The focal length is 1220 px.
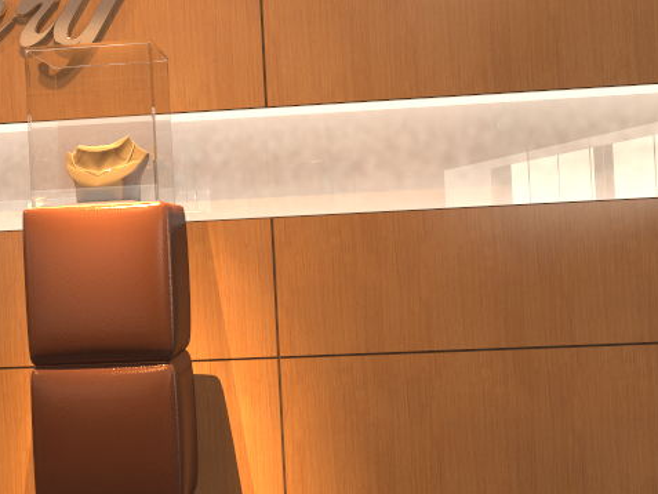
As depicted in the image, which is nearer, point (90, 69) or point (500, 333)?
point (90, 69)

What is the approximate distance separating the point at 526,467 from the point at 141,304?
163 centimetres

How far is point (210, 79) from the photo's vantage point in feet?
14.7

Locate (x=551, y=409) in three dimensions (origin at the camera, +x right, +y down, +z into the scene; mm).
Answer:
(788, 580, 4500)

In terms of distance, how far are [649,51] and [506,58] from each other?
0.49 metres

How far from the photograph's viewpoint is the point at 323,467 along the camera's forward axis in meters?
4.50

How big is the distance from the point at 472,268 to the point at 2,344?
176cm

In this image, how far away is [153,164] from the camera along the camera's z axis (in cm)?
372

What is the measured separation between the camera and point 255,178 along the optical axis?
14.8 ft

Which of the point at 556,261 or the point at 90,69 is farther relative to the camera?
the point at 556,261

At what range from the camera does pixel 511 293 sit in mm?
4498

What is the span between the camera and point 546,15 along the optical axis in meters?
4.49

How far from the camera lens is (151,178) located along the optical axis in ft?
12.2

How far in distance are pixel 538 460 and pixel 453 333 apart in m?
0.54

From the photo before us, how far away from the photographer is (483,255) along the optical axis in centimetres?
450

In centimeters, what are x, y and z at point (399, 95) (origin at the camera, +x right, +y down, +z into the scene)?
(25, -55, 449)

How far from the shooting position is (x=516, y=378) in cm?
450

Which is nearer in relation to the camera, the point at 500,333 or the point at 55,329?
the point at 55,329

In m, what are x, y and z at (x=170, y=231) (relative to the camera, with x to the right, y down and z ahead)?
(-0.48, -0.05, 3.71)

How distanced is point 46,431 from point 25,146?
1272 millimetres

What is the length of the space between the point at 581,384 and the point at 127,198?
1817 mm
